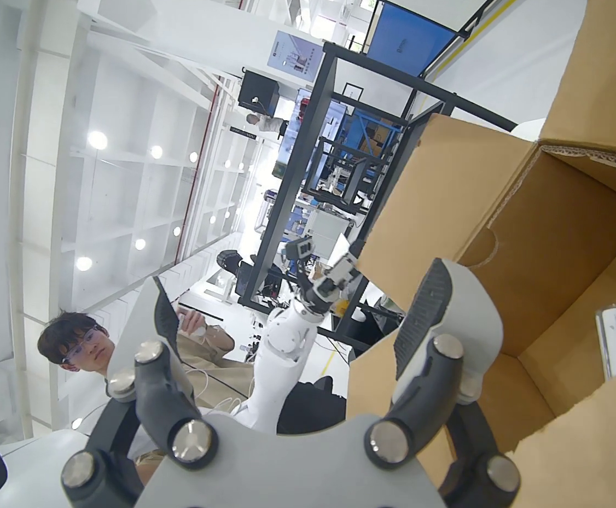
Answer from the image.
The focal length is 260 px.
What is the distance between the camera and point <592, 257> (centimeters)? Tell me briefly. From where the picture was taken, point <592, 257> is about 27.0 centimeters away.
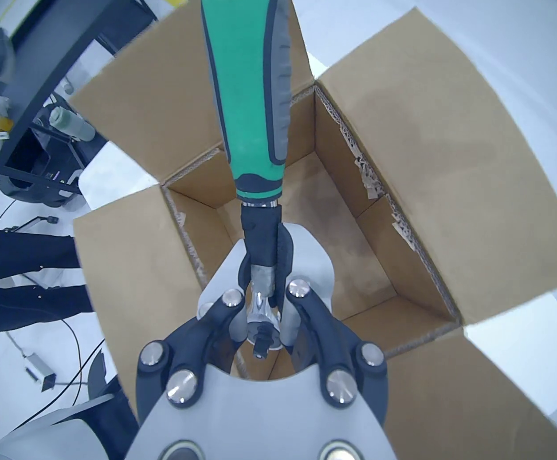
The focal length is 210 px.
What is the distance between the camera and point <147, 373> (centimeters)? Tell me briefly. From where the picture was taken, point <147, 373> is about 6.7 centimeters away.
